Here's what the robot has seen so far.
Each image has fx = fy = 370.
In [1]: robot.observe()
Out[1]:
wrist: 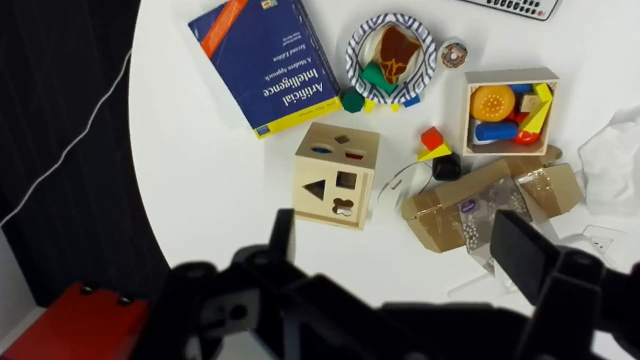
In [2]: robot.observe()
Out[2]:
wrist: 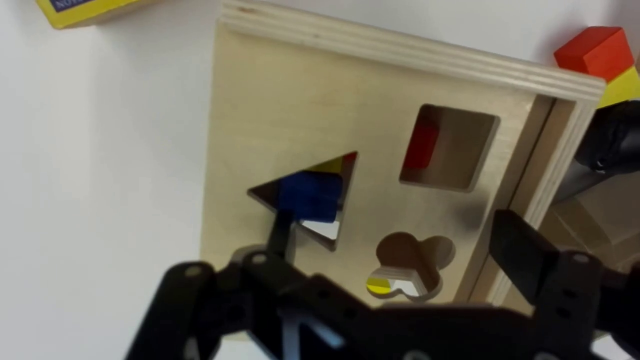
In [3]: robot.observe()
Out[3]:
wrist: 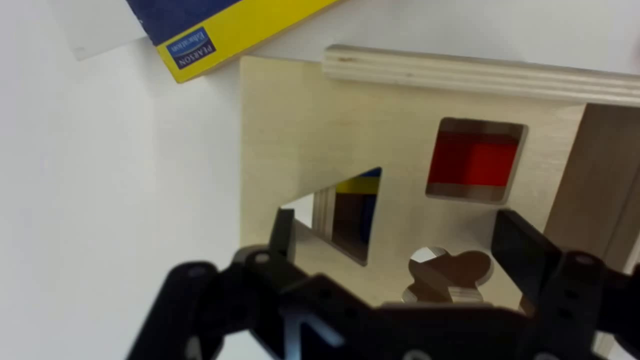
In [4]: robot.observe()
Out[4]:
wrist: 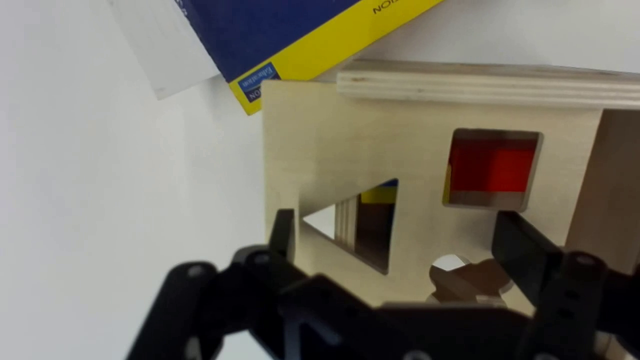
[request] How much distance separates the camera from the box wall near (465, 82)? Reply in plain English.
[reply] The depth is 13.5 centimetres.
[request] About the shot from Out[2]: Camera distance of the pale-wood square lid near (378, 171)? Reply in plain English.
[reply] 15.3 centimetres.
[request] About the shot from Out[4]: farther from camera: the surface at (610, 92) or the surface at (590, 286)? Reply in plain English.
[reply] Probably the surface at (610, 92).
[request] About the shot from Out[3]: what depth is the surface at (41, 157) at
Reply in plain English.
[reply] 29.4 centimetres or so.
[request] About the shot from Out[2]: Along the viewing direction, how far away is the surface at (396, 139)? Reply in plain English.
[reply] 14.8 centimetres, roughly.
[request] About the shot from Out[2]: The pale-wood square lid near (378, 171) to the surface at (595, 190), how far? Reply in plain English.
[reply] The distance is about 24.7 centimetres.
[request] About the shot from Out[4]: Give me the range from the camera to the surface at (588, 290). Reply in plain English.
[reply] 9.3 centimetres.
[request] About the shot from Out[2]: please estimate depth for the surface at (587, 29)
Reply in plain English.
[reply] 26.3 centimetres from the camera.
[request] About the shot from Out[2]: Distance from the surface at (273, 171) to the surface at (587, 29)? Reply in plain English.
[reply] About 26.2 centimetres.
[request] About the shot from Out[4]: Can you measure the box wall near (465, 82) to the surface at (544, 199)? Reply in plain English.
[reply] roughly 6.3 centimetres
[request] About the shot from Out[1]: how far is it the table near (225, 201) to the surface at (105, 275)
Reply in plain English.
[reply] Just about 198.5 centimetres.
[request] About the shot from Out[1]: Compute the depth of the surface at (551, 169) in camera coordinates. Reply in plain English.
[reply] About 65.9 centimetres.
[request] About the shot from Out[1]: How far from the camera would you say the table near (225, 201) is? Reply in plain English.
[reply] The table near (225, 201) sits about 89.9 centimetres away.
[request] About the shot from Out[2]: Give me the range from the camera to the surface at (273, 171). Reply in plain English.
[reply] It's about 14.7 centimetres away.
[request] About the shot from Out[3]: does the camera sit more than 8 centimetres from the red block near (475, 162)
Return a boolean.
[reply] True
